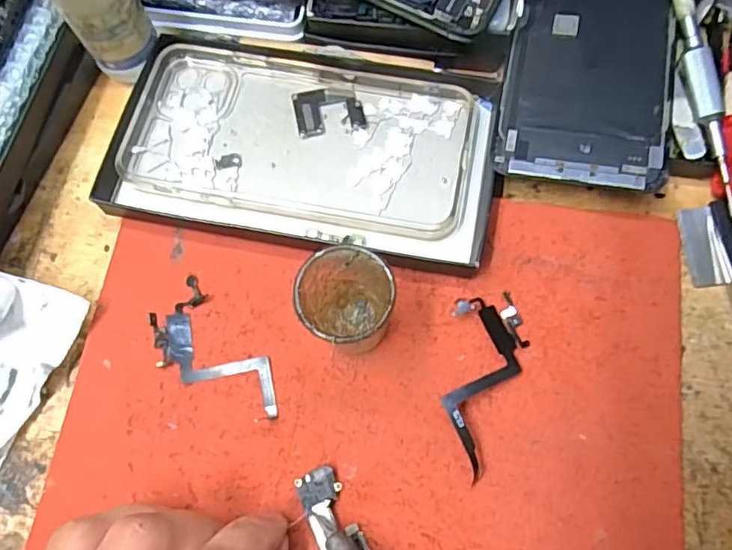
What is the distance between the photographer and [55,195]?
0.28 m

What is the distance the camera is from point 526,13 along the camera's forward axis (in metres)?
0.28

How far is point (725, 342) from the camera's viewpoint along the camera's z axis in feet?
0.82

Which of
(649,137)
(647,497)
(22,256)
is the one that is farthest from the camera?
(22,256)

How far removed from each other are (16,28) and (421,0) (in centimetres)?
18.7

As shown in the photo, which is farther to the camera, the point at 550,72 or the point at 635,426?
the point at 550,72

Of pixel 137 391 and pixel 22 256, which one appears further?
pixel 22 256

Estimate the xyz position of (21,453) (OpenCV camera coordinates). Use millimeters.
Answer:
(-148, 76, 246)

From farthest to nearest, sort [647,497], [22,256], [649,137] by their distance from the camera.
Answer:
[22,256] > [649,137] > [647,497]

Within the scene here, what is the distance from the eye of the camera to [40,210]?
0.28m

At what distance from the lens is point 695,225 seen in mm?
261

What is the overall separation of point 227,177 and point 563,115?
15.7 centimetres

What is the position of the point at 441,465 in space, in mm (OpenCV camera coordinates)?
(31, 78, 234)

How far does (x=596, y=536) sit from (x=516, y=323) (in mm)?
88

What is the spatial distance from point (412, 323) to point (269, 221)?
0.08m

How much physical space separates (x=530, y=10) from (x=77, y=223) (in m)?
0.24

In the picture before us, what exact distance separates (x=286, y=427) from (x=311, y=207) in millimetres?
99

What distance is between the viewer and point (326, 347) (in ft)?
0.82

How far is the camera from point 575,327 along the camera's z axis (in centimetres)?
24.8

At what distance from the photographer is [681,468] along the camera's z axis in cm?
23.2

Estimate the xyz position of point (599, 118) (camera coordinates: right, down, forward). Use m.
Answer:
(0.104, -0.070, 0.257)

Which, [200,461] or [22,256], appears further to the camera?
[22,256]

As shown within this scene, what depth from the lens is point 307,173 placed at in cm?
27.3
